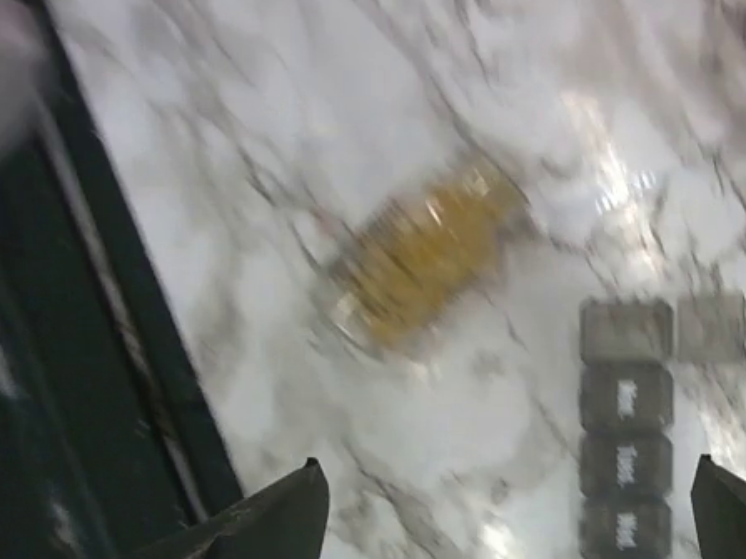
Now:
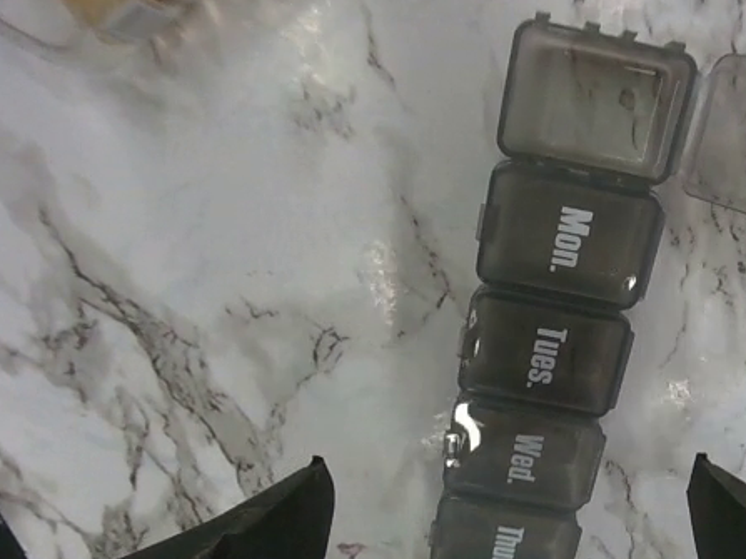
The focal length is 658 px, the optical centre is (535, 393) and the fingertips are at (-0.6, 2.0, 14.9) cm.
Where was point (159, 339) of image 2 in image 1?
[405, 504]
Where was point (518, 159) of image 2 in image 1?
[592, 366]
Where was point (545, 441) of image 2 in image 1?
[637, 518]
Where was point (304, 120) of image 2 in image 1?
[479, 370]
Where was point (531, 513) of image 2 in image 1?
out of view
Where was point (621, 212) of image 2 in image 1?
[650, 380]
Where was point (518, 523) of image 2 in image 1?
out of view
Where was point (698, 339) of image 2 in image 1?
[717, 450]
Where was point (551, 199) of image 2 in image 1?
[612, 380]
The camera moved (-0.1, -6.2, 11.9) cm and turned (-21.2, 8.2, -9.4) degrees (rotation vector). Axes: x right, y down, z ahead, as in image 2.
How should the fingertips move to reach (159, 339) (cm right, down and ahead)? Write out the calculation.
Match in image 1: (405, 504)
Lens distortion: small
Corrected for the turn = (405, 504) rotated by (21.2, -8.2, 9.4) degrees = (304, 225)
Shift in x = 304 − 159 = 145 px
Pixels from centre = 304 − 535 = -231 px
Depth = (focal length × move right − pixels from centre × move ahead) ÷ shift = (658 × (-0.1) − (-231) × 11.9) ÷ 145 = (-65.8 − (-2748.9)) ÷ 145 = 2683.1 ÷ 145 = 18.5 cm
Right of the camera = (x − centre x) × depth ÷ focal length = (159 − 535) × 18.5 ÷ 658 = -10.6 cm
Down from the camera = (y − centre y) × depth ÷ focal length = (339 − 393) × 18.5 ÷ 658 = -1.5 cm
From the fingertips = (right, down, depth) − fingertips = (-10.6, -1.5, 18.5) − (-0.6, 2.0, 14.9) = (-10.0, -3.5, 3.6) cm
Would the fingertips close on that exact spot? no
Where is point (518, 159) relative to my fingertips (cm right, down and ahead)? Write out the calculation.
Match in image 1: (592, 366)
Lens distortion: small
Corrected for the turn = (592, 366) rotated by (21.2, -8.2, 9.4) degrees = (523, 110)
Shift in y = 110 − 159 = -49 px
Pixels from centre = 110 − 393 = -283 px
Depth = (focal length × move down − pixels from centre × move ahead) ÷ shift = (658 × (-6.2) − (-283) × 11.9) ÷ (-49) = (-4079.6 − (-3367.7)) ÷ (-49) = -711.9 ÷ (-49) = 14.5 cm
Right of the camera = (x − centre x) × depth ÷ focal length = (518 − 535) × 14.5 ÷ 658 = -0.4 cm
Down from the camera = (y − centre y) × depth ÷ focal length = (159 − 393) × 14.5 ÷ 658 = -5.2 cm
From the fingertips = (right, down, depth) − fingertips = (-0.4, -5.2, 14.5) − (-0.6, 2.0, 14.9) = (0.2, -7.2, -0.4) cm
Would the fingertips close on that exact spot? no
